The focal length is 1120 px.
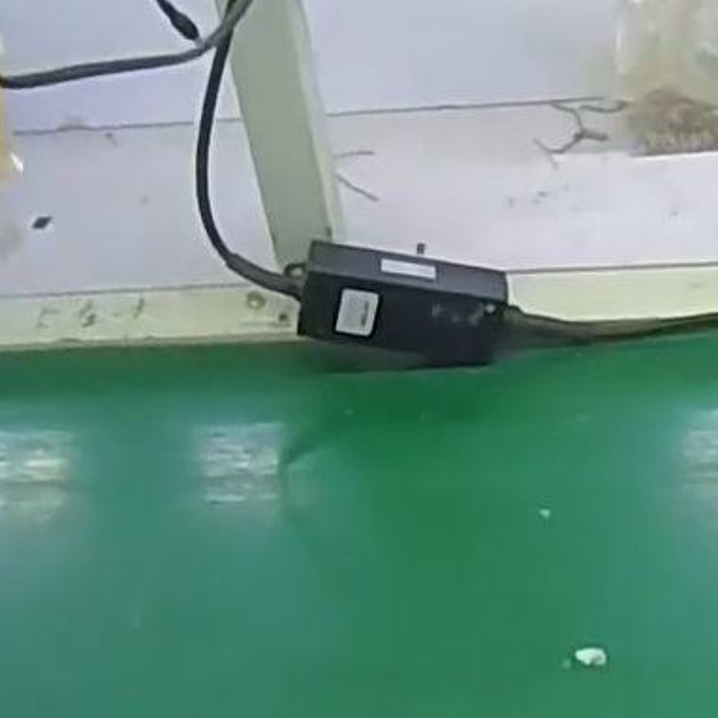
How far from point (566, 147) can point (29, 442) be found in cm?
43.1

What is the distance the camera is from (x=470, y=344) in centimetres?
64.7

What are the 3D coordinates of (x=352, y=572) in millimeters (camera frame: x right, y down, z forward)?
(-3, 105, 567)

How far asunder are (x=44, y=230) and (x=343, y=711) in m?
0.461

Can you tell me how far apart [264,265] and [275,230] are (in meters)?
0.022

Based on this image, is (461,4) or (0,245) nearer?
(0,245)

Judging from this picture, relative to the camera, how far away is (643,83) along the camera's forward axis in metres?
0.750

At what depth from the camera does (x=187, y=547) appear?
1.877ft

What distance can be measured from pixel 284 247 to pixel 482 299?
123mm

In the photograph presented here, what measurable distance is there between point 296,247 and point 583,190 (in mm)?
231

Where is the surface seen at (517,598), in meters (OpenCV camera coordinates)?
(0.081, 0.121, 0.570)

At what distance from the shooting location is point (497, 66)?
0.957m

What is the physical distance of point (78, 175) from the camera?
0.883 meters

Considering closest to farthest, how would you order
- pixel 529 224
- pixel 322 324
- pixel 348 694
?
pixel 348 694, pixel 322 324, pixel 529 224

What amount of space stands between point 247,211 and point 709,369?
0.287 metres

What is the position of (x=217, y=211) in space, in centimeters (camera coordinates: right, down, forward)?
(-7.7, -8.1, 61.7)

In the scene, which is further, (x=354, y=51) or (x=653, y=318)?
(x=354, y=51)

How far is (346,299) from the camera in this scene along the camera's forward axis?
24.60 inches

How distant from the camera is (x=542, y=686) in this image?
55.8cm

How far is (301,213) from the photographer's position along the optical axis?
2.158 ft

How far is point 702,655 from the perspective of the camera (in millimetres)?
574

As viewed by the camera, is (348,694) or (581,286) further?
(581,286)

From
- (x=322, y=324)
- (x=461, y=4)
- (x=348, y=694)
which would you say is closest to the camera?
(x=348, y=694)
